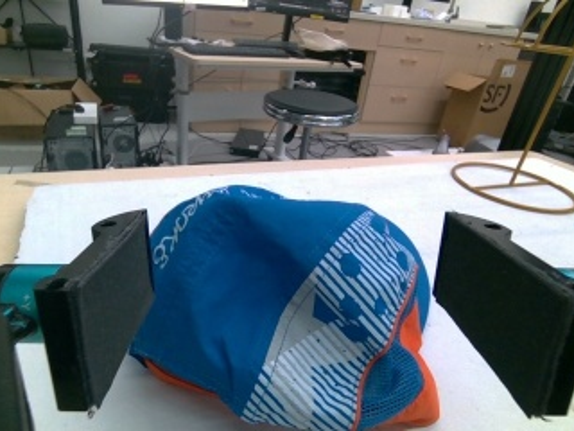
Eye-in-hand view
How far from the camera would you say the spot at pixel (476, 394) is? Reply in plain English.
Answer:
Depth: 9.5 inches.
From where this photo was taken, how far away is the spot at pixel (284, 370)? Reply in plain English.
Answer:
6.6 inches, roughly.
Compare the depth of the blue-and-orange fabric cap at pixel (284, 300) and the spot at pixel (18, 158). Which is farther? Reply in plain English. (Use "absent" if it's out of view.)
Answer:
The spot at pixel (18, 158) is further.
